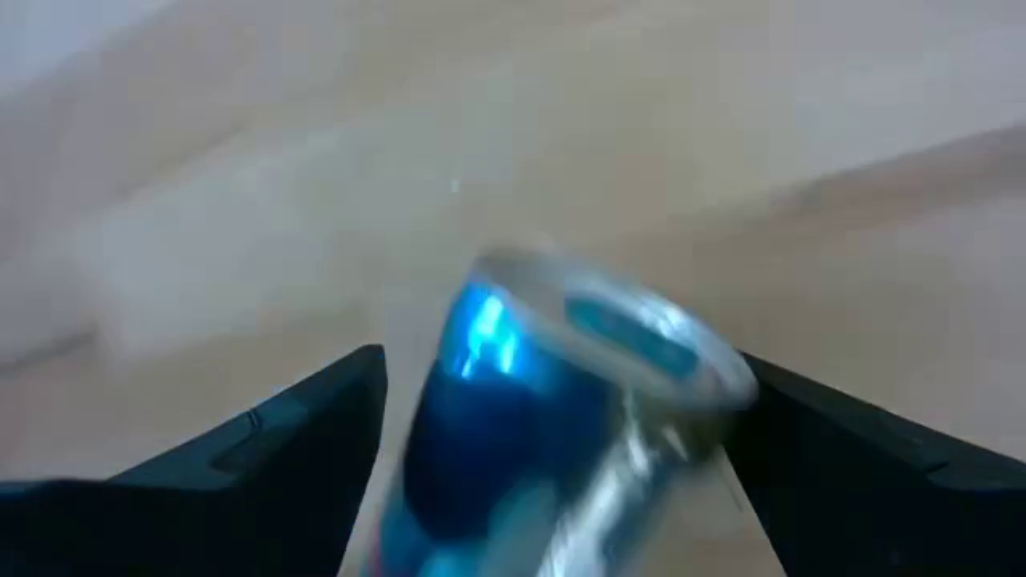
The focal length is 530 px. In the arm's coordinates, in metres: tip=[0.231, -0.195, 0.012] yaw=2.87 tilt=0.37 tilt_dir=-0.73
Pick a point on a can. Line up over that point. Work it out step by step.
Can: at (545, 419)
Going straight down, the gripper lands at: (561, 374)
Gap right in the picture ≈ 0.005 m (as if seen from straight overhead; perspective puts the point's pixel left of the landing spot)
Gap up in the picture ≈ 0.002 m
Picture right, in the arm's axes = (cos(yaw), sin(yaw)) = (cos(2.87), sin(2.87)) = (-0.963, 0.268)
Picture up, in the arm's axes = (-sin(yaw), cos(yaw)) = (-0.268, -0.963)
Move = gap right × picture right + gap up × picture up = 0.005 × (-0.963, 0.268) + 0.002 × (-0.268, -0.963) = (-0.005, -0.001) m
Target = tip + move = (0.231, -0.195) + (-0.005, -0.001) = (0.226, -0.196) m
Length of the move = √((-0.005)² + (-0.001)²) = 0.005 m
Lined up to begin with (within 0.02 m)? 0.005 < 0.02, so yes
